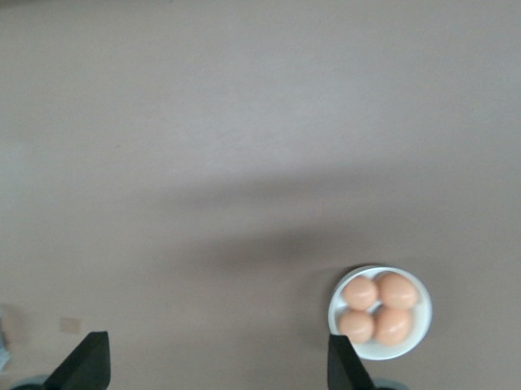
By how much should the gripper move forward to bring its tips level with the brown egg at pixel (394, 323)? 27.2 centimetres more.
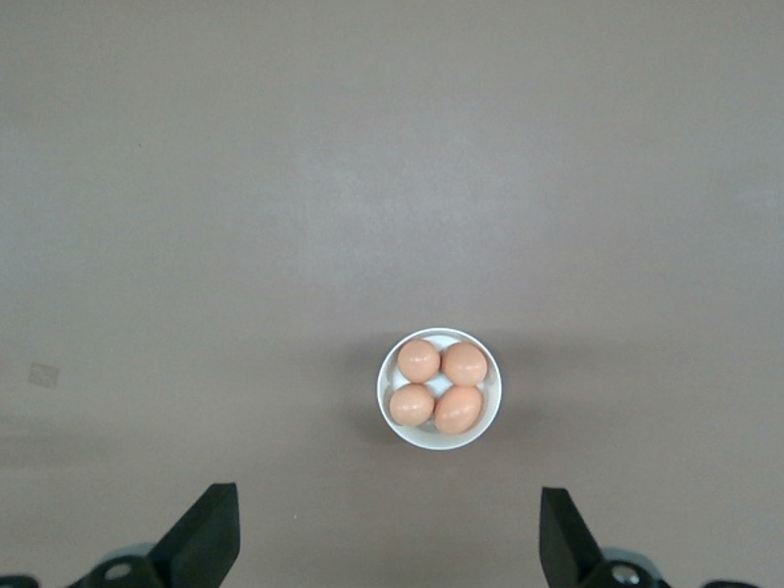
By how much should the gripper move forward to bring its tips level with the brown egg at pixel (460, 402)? 32.4 centimetres more.
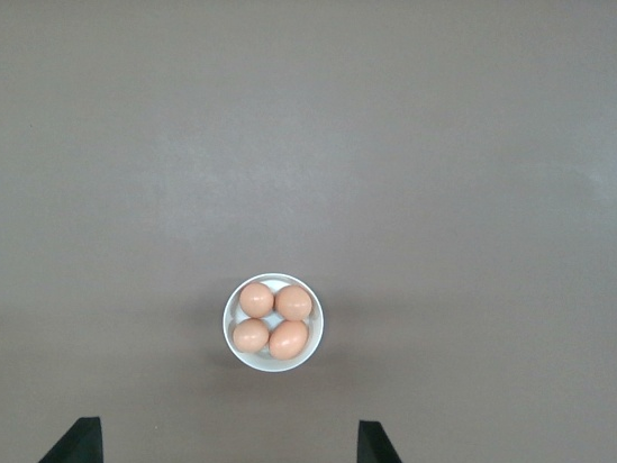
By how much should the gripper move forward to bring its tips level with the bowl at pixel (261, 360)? 36.1 centimetres more.
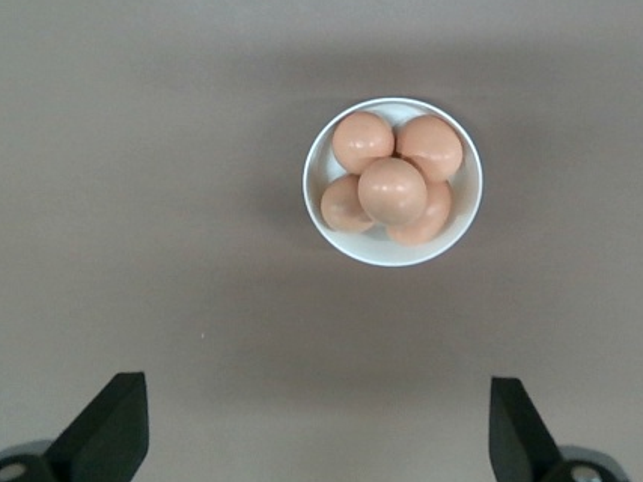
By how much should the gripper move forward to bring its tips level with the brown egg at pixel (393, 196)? 20.0 centimetres more.
